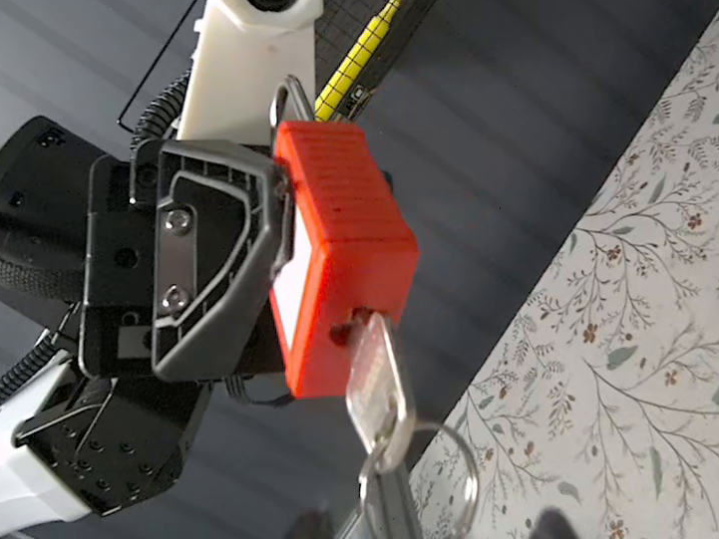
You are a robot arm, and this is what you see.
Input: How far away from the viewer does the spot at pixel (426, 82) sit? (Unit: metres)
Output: Approximately 0.678 m
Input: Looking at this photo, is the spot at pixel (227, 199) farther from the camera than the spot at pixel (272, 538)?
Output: No
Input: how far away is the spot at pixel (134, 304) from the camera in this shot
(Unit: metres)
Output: Approximately 0.218 m
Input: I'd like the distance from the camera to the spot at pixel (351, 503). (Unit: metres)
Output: Approximately 0.820 m
